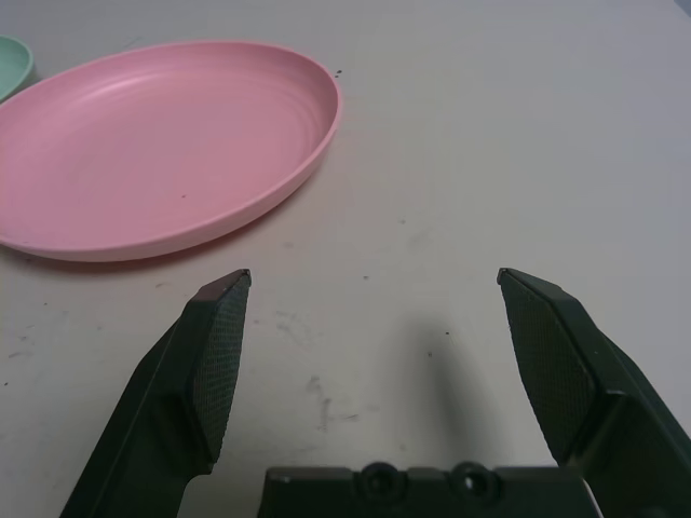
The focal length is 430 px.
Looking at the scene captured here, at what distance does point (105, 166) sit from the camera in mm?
230

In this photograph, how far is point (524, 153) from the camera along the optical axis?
22.6 cm

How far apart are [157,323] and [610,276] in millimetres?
183

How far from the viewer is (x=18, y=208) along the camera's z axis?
0.683 feet

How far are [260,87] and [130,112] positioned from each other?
3.29 inches

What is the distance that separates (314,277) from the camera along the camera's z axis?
17.7 cm

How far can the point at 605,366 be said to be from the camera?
80 mm

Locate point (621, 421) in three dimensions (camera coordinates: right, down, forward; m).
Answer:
(0.050, 0.029, 0.075)

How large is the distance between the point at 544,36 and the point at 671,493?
13.23 inches

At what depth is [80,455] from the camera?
0.438 feet

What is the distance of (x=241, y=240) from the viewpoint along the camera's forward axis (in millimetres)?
193

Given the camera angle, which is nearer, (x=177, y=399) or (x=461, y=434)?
(x=177, y=399)

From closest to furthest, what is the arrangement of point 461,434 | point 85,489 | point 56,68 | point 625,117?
point 85,489 → point 461,434 → point 625,117 → point 56,68

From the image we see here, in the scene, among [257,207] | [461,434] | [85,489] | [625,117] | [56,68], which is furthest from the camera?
[56,68]

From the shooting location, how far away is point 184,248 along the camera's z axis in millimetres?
190

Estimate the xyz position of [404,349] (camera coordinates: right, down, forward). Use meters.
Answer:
(0.023, 0.033, 0.154)

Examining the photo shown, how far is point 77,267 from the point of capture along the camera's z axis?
186 mm

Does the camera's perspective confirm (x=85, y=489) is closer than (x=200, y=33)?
Yes

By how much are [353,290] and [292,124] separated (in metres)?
0.124

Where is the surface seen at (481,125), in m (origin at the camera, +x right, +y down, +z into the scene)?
(0.081, -0.077, 0.244)

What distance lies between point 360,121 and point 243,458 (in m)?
0.192

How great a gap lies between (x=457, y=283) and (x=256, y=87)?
18.9 cm

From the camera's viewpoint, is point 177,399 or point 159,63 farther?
point 159,63
